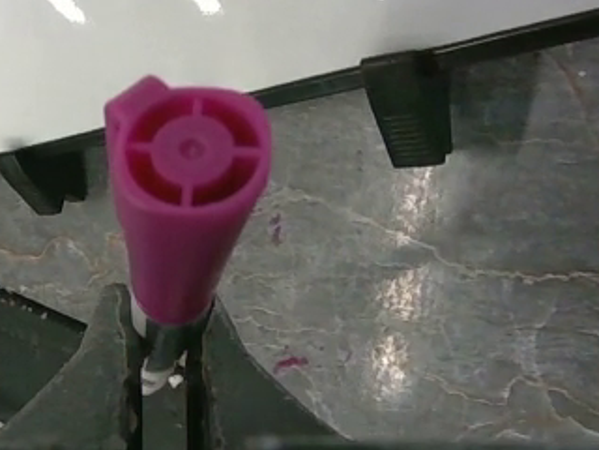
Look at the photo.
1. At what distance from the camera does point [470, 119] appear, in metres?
around 0.207m
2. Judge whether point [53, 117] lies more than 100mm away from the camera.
yes
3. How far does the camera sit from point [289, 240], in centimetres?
around 24.1cm
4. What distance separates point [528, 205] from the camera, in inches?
around 8.0in
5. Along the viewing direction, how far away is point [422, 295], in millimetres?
around 221mm
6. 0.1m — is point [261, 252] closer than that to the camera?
no
